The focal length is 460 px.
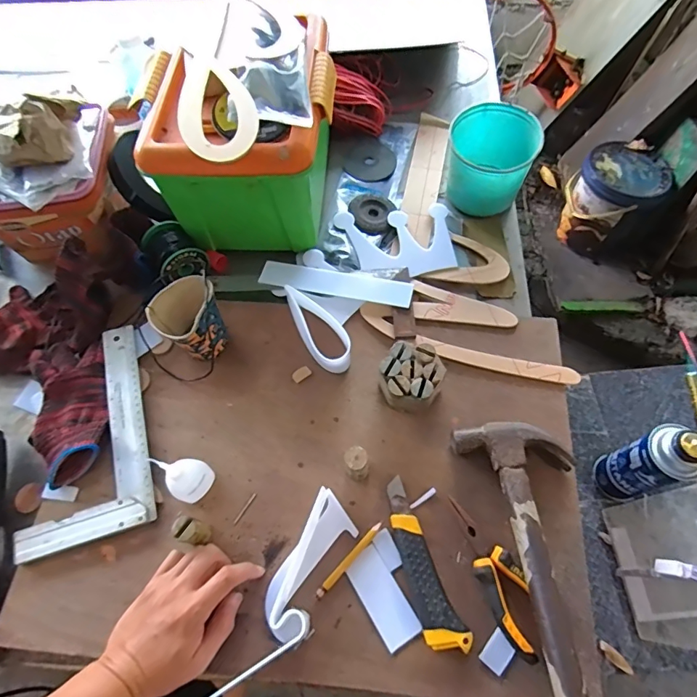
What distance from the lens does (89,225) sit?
668mm

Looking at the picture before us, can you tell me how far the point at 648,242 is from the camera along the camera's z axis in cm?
131.0

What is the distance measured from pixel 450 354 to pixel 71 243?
495 mm

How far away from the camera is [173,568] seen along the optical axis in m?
0.463

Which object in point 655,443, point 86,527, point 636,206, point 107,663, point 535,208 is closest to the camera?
point 107,663

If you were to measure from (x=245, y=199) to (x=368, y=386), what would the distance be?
282 mm

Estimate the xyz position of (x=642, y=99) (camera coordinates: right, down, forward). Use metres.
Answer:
(0.806, -0.684, 1.274)

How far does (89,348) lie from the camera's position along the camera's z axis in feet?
1.972

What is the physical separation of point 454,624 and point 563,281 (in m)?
1.156

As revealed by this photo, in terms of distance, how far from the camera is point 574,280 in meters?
1.358

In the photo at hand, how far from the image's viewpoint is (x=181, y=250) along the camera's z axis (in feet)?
2.064

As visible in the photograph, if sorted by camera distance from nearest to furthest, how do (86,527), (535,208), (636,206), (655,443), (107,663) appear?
(107,663)
(86,527)
(655,443)
(636,206)
(535,208)

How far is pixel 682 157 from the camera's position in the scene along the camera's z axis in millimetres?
1198

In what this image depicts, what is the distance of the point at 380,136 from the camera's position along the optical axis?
2.573 feet

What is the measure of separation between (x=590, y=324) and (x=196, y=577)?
1230mm

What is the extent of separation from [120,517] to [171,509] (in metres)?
0.052

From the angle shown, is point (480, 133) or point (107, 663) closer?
point (107, 663)

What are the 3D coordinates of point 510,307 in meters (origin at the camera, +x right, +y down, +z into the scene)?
(0.223, -0.057, 0.640)

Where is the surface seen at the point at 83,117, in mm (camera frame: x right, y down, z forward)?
(-375, -327, 658)

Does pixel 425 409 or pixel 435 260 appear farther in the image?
pixel 435 260

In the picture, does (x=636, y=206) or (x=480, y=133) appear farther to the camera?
(x=636, y=206)

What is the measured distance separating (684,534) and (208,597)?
1.658ft

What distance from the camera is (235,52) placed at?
0.562 metres
